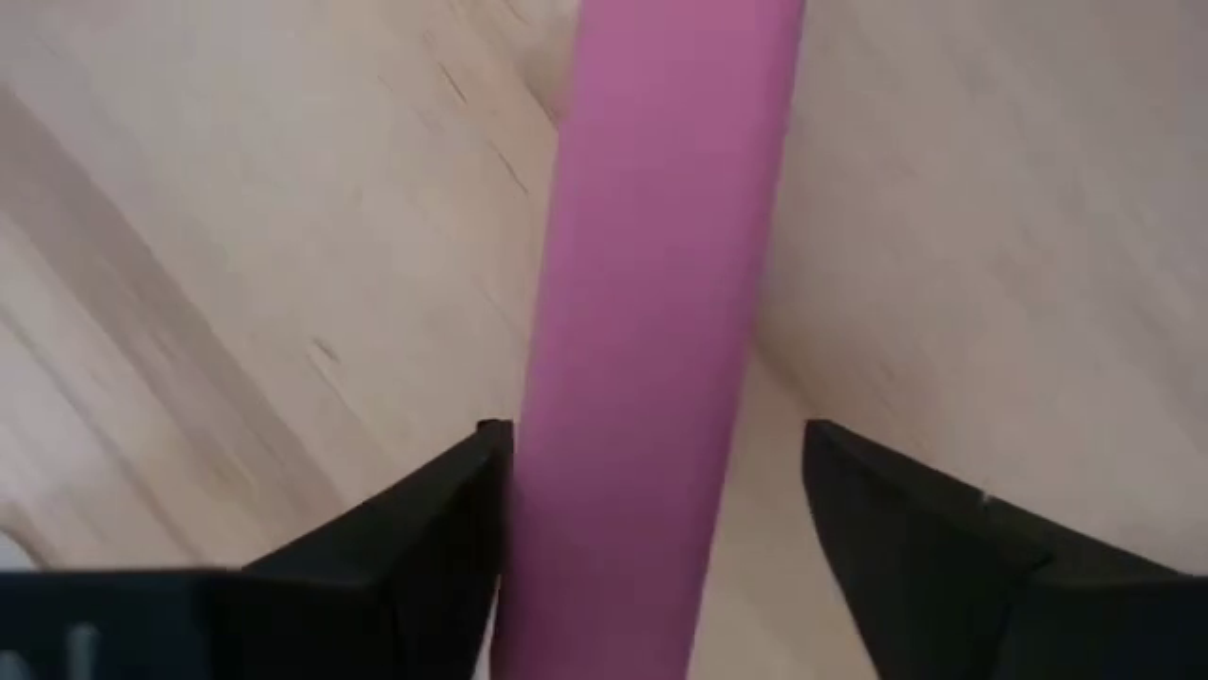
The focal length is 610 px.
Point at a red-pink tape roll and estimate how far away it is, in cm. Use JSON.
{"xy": [682, 84], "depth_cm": 8.3}
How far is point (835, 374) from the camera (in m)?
0.149
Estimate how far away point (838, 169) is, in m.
0.145
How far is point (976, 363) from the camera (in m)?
0.145
